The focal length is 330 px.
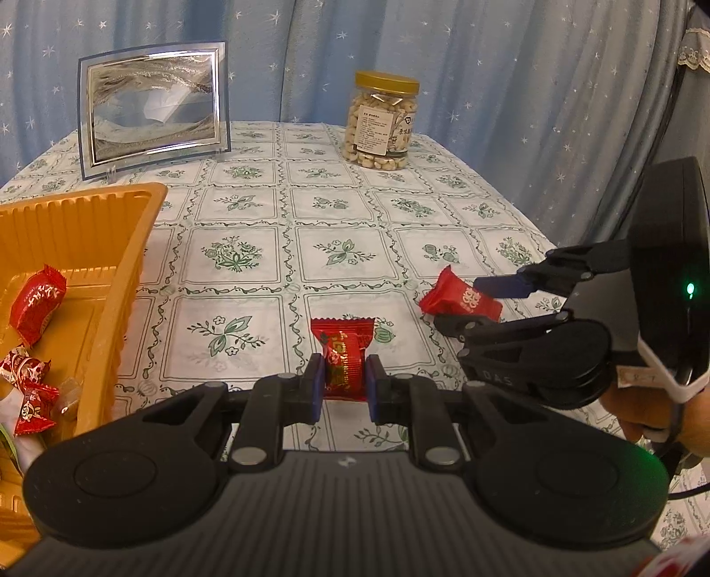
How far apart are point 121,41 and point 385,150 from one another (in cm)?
59.6

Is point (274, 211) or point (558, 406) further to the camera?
point (274, 211)

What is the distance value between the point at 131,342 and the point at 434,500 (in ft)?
0.696

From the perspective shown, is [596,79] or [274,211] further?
[596,79]

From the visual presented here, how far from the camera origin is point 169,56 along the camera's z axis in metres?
0.316

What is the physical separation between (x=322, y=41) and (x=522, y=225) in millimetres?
523

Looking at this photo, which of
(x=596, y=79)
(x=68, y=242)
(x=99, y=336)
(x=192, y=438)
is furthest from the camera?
(x=596, y=79)

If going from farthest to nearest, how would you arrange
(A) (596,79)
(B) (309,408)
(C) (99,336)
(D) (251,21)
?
(A) (596,79), (D) (251,21), (C) (99,336), (B) (309,408)

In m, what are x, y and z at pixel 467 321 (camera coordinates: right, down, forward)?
(0.080, 0.027, 0.209)

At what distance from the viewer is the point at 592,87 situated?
711mm

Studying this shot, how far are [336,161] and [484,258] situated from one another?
25.4cm

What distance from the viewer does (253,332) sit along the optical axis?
0.701 ft

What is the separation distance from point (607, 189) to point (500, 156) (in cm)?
53.7

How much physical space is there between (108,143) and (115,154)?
19 mm

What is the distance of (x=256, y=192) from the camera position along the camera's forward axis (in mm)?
352

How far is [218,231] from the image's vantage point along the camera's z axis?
289 millimetres

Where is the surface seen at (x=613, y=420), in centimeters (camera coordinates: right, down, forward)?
(21.9, 11.4, 18.5)

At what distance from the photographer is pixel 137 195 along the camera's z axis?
21.7cm

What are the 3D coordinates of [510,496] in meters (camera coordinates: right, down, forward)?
(0.029, 0.038, 0.044)

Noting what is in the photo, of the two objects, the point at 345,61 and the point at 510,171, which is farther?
the point at 510,171

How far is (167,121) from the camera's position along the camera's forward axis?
357 mm

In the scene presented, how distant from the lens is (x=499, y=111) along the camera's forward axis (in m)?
0.740

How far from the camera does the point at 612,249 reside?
16.7cm
